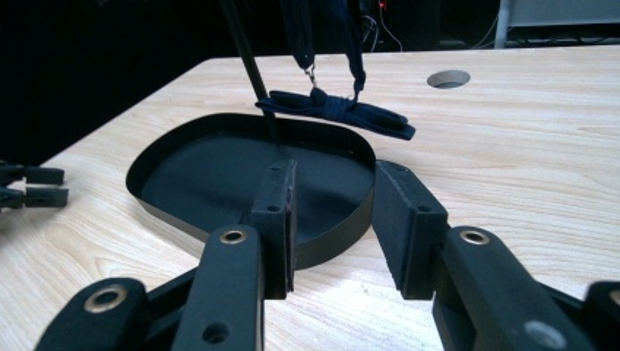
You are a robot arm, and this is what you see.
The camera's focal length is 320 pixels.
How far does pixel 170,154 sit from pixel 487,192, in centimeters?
36.7
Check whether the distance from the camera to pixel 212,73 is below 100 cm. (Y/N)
Y.
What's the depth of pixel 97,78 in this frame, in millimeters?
1021
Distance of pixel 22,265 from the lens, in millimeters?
327
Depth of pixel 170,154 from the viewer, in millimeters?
417
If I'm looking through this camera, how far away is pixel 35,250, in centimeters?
34.0
